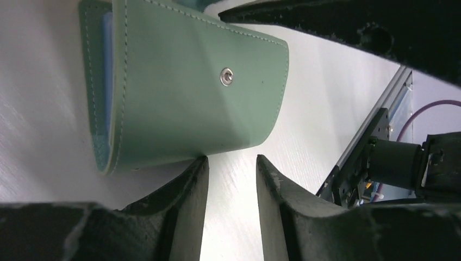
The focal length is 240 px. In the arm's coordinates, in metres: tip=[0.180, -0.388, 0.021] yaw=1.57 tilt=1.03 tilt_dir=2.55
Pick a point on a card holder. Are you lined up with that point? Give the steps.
Card holder: pixel (200, 68)
Where the gripper would land if it went straight down: (217, 157)
Error right in the picture ≈ -0.037 m
Error up in the picture ≈ 0.051 m
Picture right, in the arm's axes = (cos(yaw), sin(yaw)) = (cos(1.57), sin(1.57)) = (0.001, 1.000)
Picture up, in the arm's axes = (-sin(yaw), cos(yaw)) = (-1.000, 0.001)
Move = error right * picture right + error up * picture up = -0.037 * (0.001, 1.000) + 0.051 * (-1.000, 0.001) = (-0.051, -0.037) m
Target = tip + move = (0.180, -0.388) + (-0.051, -0.037) = (0.129, -0.425) m
Length of the move = sqrt((-0.051)^2 + (-0.037)^2) = 0.063 m
Lined up (within 0.02 m)? 0.063 >= 0.02, so no
